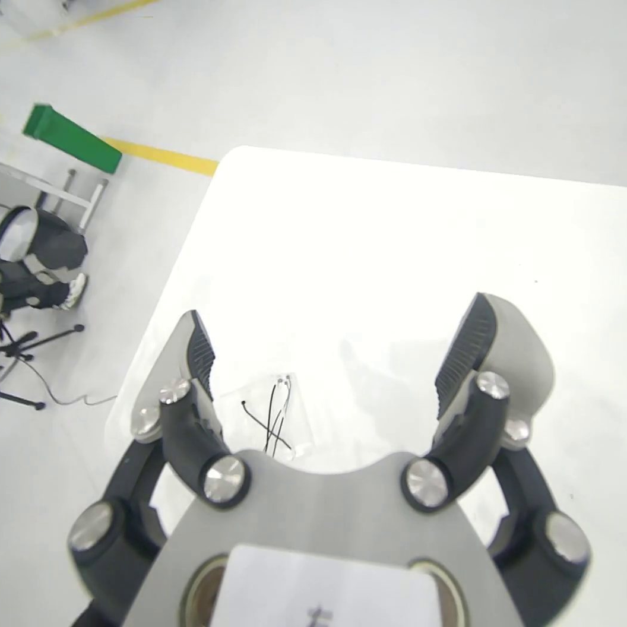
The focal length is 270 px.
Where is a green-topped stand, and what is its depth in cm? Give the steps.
Pixel: (73, 140)
Edge pixels: (67, 153), (80, 125)
Size in pixels = sqrt((80 - 67)^2 + (153 - 125)^2) = 31 px
Actual size ≈ 21.3 cm
Distance = focal length * actual size / size in pixels = 270 * 21.3 / 31 = 185.5 cm
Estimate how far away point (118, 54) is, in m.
2.45
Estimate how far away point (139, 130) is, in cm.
203.7
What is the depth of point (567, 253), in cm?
23.7
